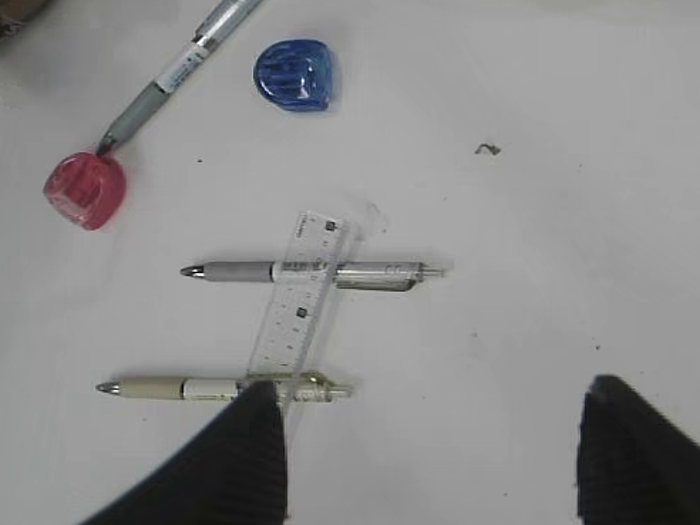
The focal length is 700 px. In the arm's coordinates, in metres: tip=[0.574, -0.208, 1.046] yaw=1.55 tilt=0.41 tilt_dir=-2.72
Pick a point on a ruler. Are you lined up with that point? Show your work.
Ruler: pixel (300, 312)
Spot straight below the gripper: (505, 272)
Gap right in the image ≈ -0.112 m
Gap up in the image ≈ -0.023 m
Image right, in the arm's axes = (cos(yaw), sin(yaw)) = (cos(1.55), sin(1.55)) = (0.021, 1.000)
Image up, in the arm's axes = (-sin(yaw), cos(yaw)) = (-1.000, 0.021)
Move = gap right · image right + gap up · image up = -0.112 · (0.021, 1.000) + (-0.023) · (-1.000, 0.021) = (0.021, -0.112) m
Target = tip + move = (0.574, -0.208) + (0.021, -0.112) = (0.595, -0.320) m
Length of the move = √(0.021² + (-0.112)²) = 0.114 m
Lined up (within 0.02 m)? 0.114 ≥ 0.02, so no
